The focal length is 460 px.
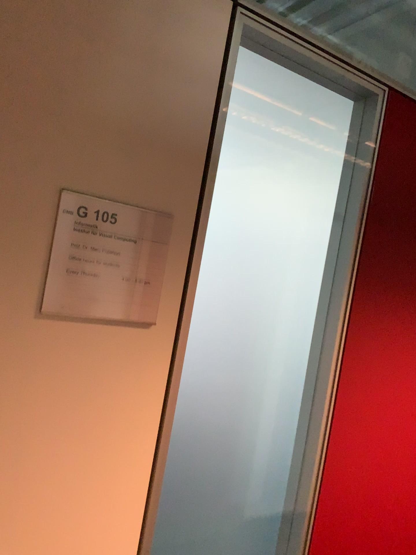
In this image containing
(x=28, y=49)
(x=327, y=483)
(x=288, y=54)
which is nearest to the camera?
(x=28, y=49)

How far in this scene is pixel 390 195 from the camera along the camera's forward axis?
1224mm

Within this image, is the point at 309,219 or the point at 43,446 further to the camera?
the point at 309,219

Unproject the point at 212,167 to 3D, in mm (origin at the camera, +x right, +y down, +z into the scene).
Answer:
(10, -211, 934)

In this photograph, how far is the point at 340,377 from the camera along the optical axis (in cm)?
118

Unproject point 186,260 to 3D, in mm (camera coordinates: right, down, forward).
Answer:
(-42, -22, 920)

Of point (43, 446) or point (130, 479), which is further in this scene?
point (130, 479)

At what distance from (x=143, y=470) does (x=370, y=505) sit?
2.47 feet

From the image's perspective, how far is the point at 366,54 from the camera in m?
3.27

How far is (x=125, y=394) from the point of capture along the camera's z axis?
873 millimetres

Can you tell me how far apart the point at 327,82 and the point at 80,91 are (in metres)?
0.65

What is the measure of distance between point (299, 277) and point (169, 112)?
0.56 metres

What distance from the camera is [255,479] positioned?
1.16 meters

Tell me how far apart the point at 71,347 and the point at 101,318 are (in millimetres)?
71

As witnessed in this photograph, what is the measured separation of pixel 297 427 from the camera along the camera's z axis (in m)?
1.22

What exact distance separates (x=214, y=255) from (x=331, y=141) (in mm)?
1310

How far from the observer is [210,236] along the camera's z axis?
8.03 feet

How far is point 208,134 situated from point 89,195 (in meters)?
0.27

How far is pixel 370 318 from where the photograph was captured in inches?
48.7

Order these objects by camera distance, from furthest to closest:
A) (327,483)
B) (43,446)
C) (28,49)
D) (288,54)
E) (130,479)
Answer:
(327,483) → (288,54) → (130,479) → (43,446) → (28,49)

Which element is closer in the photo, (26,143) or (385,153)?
(26,143)

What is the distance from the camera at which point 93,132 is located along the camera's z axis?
2.63ft

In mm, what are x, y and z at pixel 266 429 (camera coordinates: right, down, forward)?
(150, 400, 1176)
